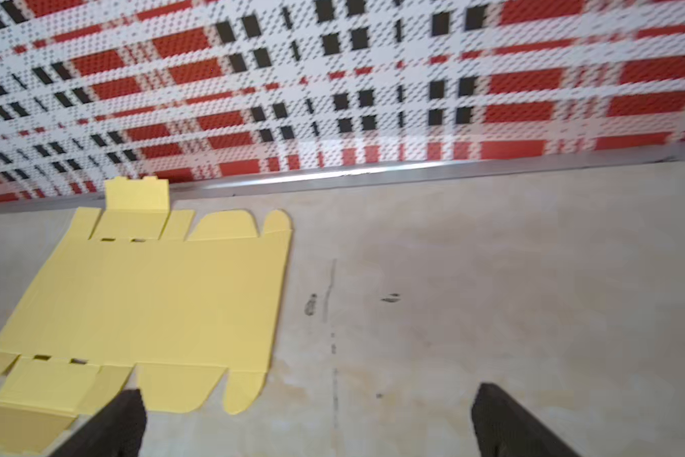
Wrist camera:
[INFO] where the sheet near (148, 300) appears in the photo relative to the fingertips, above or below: Above
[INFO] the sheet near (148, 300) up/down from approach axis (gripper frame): 0.16 m down
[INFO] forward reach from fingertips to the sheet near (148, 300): 0.24 m
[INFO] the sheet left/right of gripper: Left
